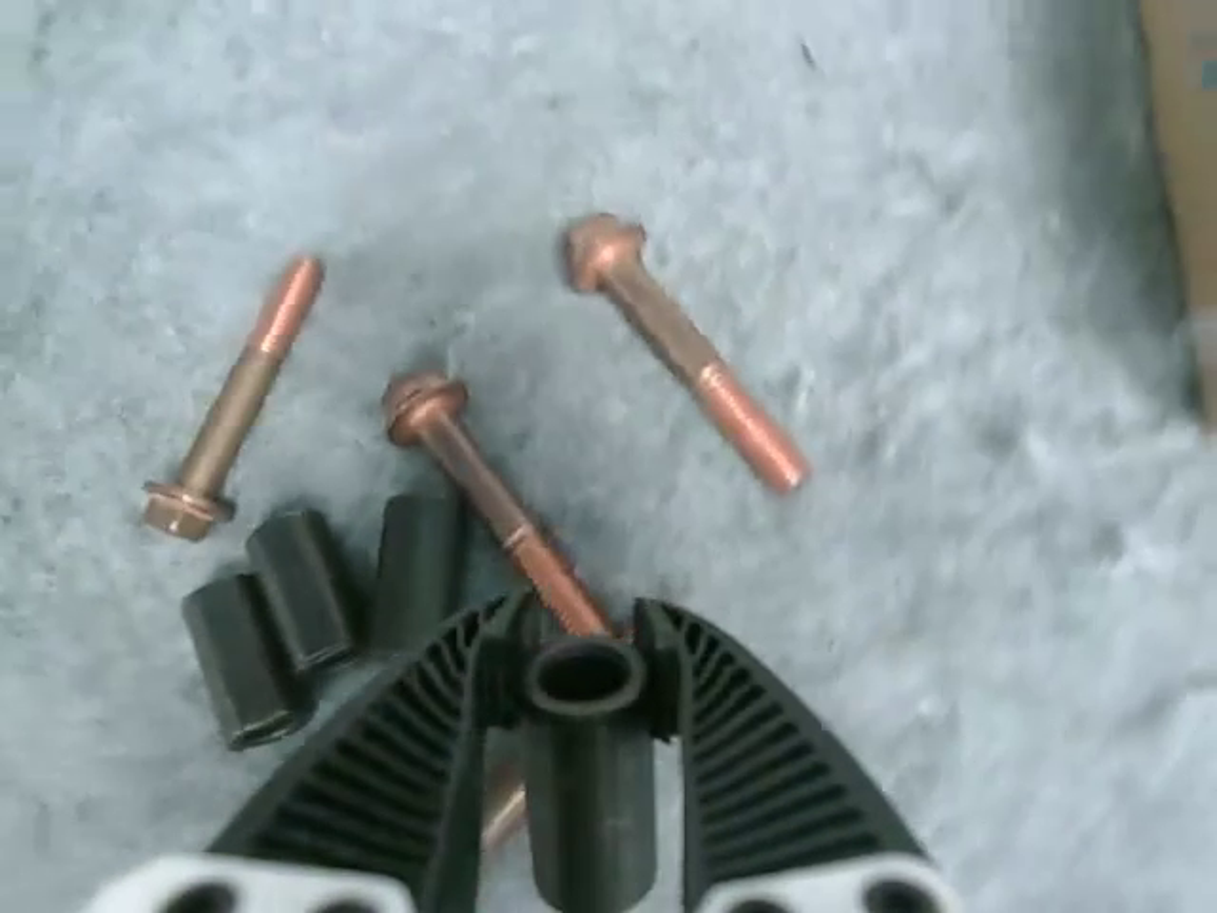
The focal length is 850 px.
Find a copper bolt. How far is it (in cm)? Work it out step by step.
Location: (601, 246)
Edges: (574, 222), (805, 459)
Apparent size = √((805 - 574)² + (459 - 222)²) = 331 px
Actual size ≈ 7.3 cm
Distance from the camera = focal length · actual size / apparent size = 850 · 7.3 / 331 = 18.7 cm
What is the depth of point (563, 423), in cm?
19.3
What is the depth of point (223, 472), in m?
0.202
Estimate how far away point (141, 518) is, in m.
0.209
